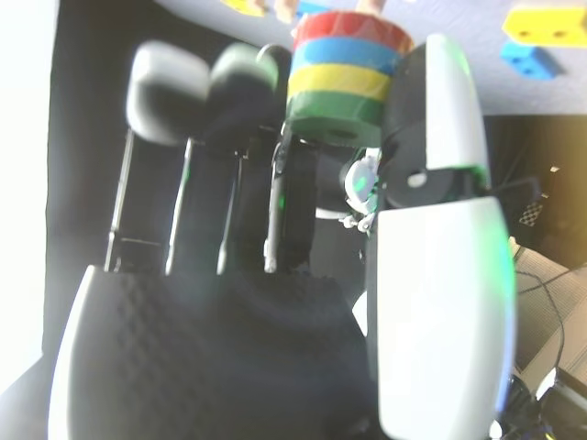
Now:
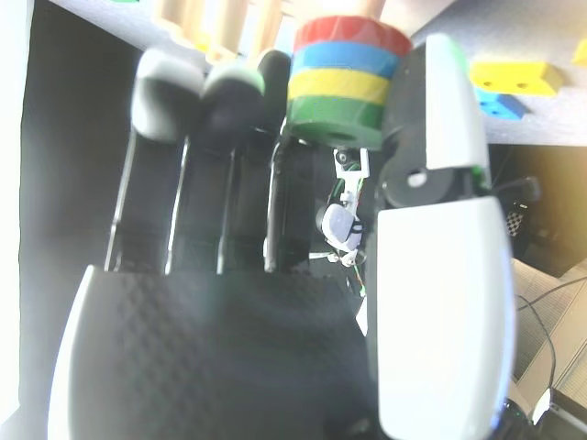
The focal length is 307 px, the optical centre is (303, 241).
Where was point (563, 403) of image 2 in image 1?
[567, 381]
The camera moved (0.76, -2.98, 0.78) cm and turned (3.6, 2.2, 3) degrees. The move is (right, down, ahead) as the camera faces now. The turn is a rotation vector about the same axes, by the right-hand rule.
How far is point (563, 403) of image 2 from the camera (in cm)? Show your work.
Match in image 1: (567, 381)
Lens distortion: too large to triangulate
Estimated depth ≈ 50.8 cm
